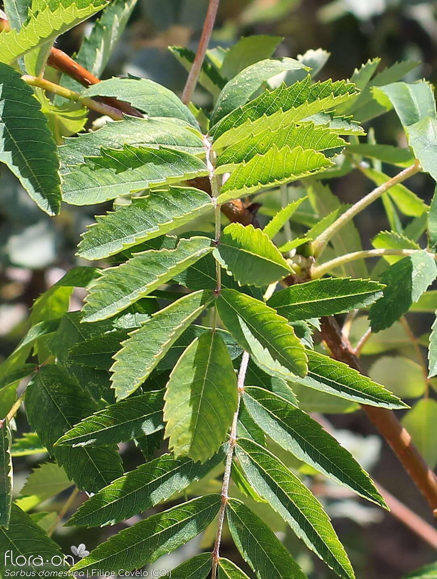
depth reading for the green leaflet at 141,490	236 mm
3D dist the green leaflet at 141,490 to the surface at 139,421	18 mm
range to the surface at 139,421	237 mm
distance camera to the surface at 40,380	254 mm
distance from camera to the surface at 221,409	225 mm
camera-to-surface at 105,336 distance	240 mm
